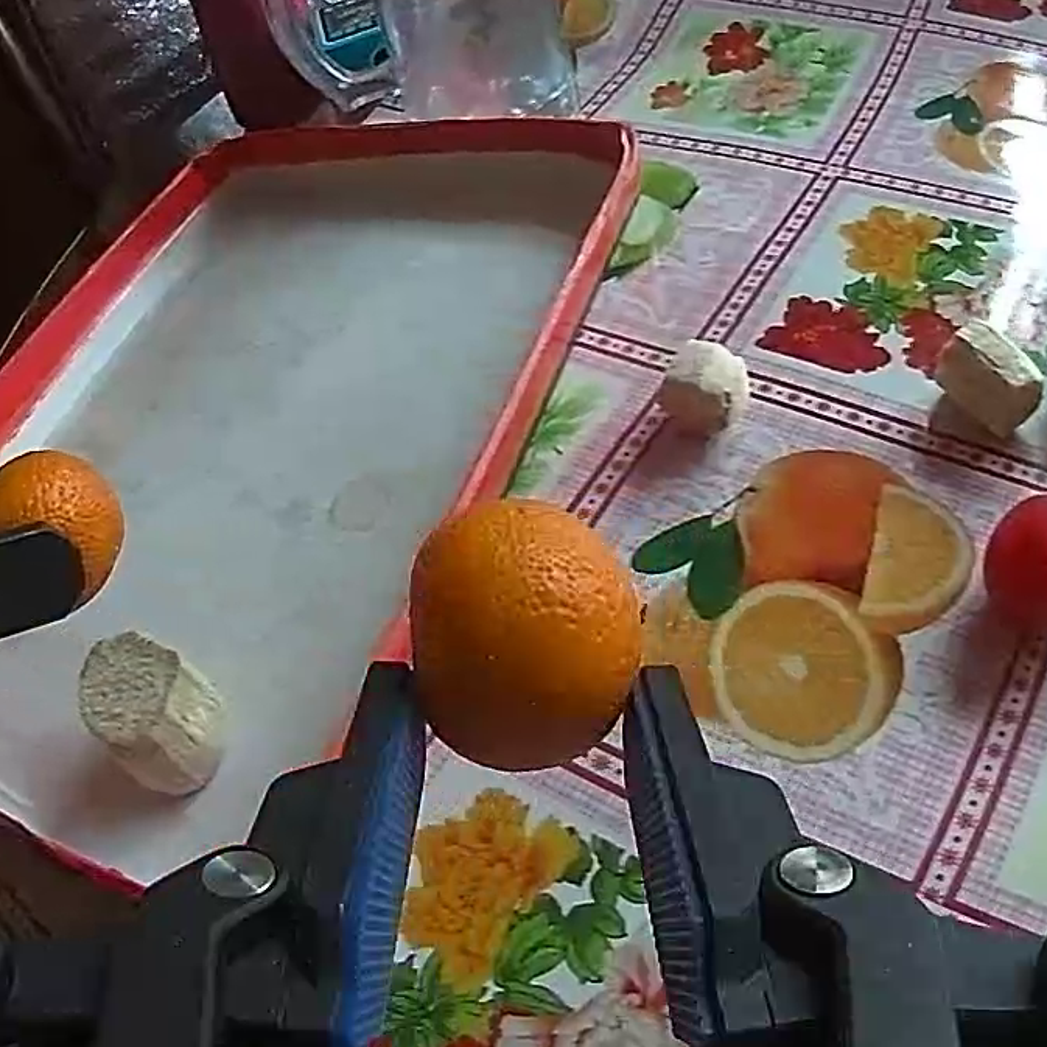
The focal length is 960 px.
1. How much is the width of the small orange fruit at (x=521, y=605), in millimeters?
28 millimeters.
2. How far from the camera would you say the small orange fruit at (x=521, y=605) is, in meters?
0.110 meters.
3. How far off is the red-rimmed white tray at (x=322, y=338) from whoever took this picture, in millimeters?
339 millimeters.
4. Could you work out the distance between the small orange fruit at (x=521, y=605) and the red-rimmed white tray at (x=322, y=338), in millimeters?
246 millimeters.
